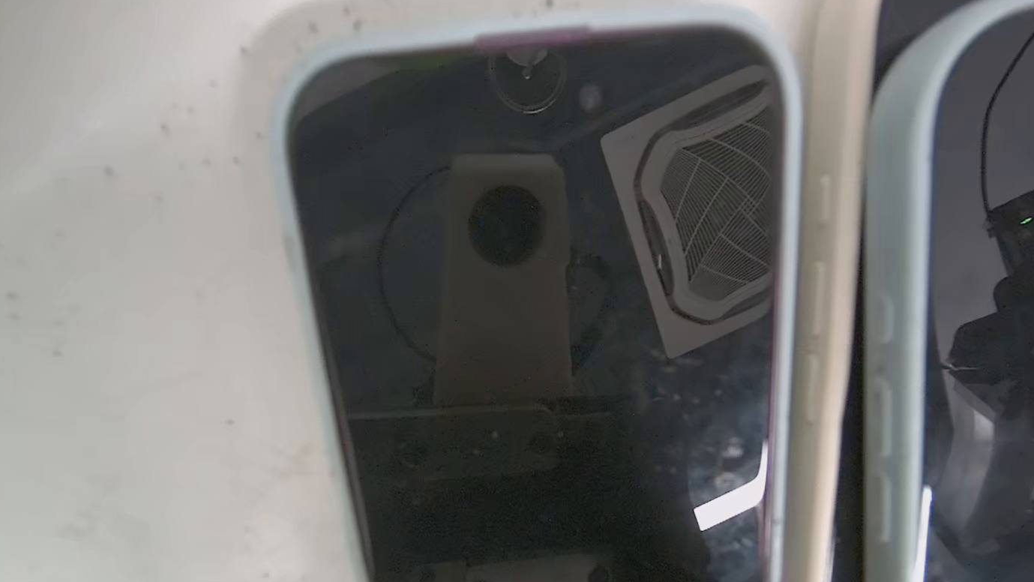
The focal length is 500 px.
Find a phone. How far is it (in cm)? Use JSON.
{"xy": [501, 139], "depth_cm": 7.3}
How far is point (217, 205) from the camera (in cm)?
7.3
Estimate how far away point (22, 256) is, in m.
0.073
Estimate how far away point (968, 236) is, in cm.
7.4
